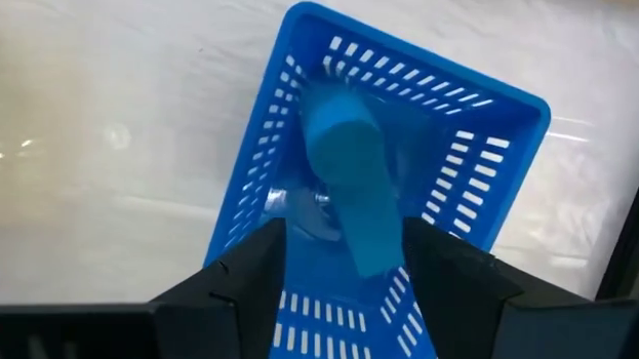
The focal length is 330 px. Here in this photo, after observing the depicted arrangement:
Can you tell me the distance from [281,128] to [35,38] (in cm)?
14.0

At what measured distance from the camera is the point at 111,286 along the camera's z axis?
8.01 inches

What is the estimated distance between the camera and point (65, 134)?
0.604 ft

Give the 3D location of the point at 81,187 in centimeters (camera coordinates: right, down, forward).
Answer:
(-13.7, 0.4, 19.0)

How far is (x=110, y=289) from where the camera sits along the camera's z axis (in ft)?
0.67

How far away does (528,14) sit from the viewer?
0.18 meters

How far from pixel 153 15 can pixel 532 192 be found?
241 mm

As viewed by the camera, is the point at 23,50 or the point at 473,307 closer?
the point at 473,307

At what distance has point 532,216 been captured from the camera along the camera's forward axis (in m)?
0.21

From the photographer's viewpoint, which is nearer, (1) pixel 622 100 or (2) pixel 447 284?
(2) pixel 447 284

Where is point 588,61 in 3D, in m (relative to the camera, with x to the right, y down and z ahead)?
(0.156, -0.069, 0.190)

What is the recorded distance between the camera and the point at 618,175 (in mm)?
204

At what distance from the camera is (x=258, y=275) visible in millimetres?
70

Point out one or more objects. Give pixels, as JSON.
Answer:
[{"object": "blue bar block", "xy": [349, 191]}]

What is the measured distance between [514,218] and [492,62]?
96mm

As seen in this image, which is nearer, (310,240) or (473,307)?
(473,307)

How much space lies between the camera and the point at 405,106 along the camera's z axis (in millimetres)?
186

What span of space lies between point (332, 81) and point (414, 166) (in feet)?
0.23
